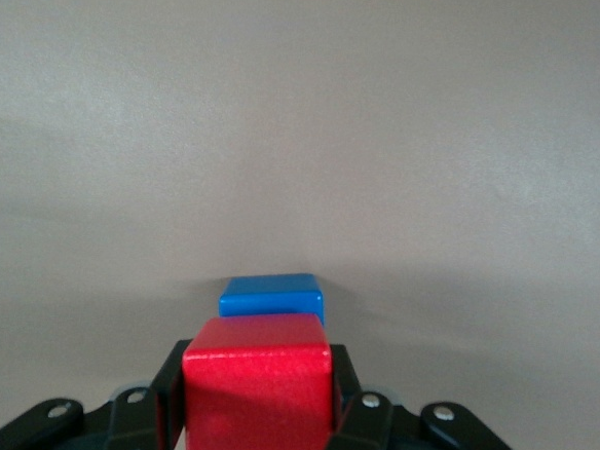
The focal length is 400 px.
[INFO] less depth (the red block at <258, 384> vs the blue cube at <271, 295>): red block
[INFO] less depth (the spot at <389, 413> vs the spot at <567, 335>): spot at <389, 413>
[INFO] less depth (the spot at <304, 305> vs the spot at <284, 187>): spot at <304, 305>
[INFO] distance from camera to the spot at <57, 363> (mm): 230
[INFO] the spot at <588, 55> camera distance (mm): 236
[INFO] the spot at <502, 111> range from camera (mm): 235
